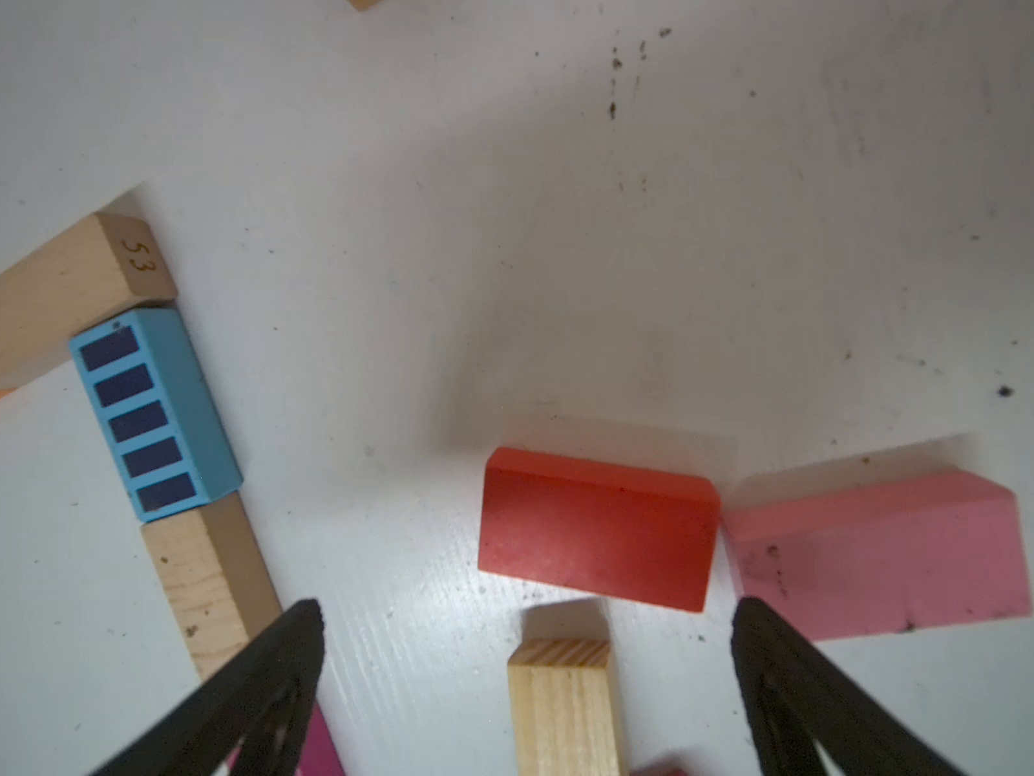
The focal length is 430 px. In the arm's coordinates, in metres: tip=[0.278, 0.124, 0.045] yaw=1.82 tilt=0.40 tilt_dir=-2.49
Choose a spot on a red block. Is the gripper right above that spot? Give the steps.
Red block: pixel (598, 531)
Going straight down, the gripper lands at: (537, 567)
Error right in the picture: about 0.017 m
Error up in the picture: about 0.011 m
Picture right, in the arm's axes = (cos(yaw), sin(yaw)) = (cos(1.82), sin(1.82)) = (-0.247, 0.969)
Picture up, in the arm's axes = (-sin(yaw), cos(yaw)) = (-0.969, -0.247)
Move = error right * picture right + error up * picture up = 0.017 * (-0.247, 0.969) + 0.011 * (-0.969, -0.247) = (-0.015, 0.014) m
Goal = tip + move = (0.278, 0.124) + (-0.015, 0.014) = (0.263, 0.138) m
Length of the move = sqrt((-0.015)^2 + 0.014^2) = 0.021 m
Lined up (within 0.02 m)? 0.021 >= 0.02, so no
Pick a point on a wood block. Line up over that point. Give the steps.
Wood block: pixel (561, 662)
Going straight down, the gripper lands at: (537, 567)
Error right in the picture: about 0.006 m
Error up in the picture: about -0.032 m
Picture right, in the arm's axes = (cos(yaw), sin(yaw)) = (cos(1.82), sin(1.82)) = (-0.247, 0.969)
Picture up, in the arm's axes = (-sin(yaw), cos(yaw)) = (-0.969, -0.247)
Move = error right * picture right + error up * picture up = 0.006 * (-0.247, 0.969) + (-0.032) * (-0.969, -0.247) = (0.030, 0.014) m
Goal = tip + move = (0.278, 0.124) + (0.030, 0.014) = (0.308, 0.138) m
Length of the move = sqrt(0.030^2 + 0.014^2) = 0.033 m
Lined up before moving (within 0.02 m)? 0.033 >= 0.02, so no
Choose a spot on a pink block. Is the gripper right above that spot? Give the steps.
Pink block: pixel (879, 559)
Going straight down, the gripper lands at: (537, 567)
Error right in the picture: about 0.084 m
Error up in the picture: about 0.010 m
Picture right, in the arm's axes = (cos(yaw), sin(yaw)) = (cos(1.82), sin(1.82)) = (-0.247, 0.969)
Picture up, in the arm's axes = (-sin(yaw), cos(yaw)) = (-0.969, -0.247)
Move = error right * picture right + error up * picture up = 0.084 * (-0.247, 0.969) + 0.010 * (-0.969, -0.247) = (-0.030, 0.079) m
Goal = tip + move = (0.278, 0.124) + (-0.030, 0.079) = (0.248, 0.203) m
Length of the move = sqrt((-0.030)^2 + 0.079^2) = 0.085 m
Lined up (within 0.02 m)? 0.085 >= 0.02, so no
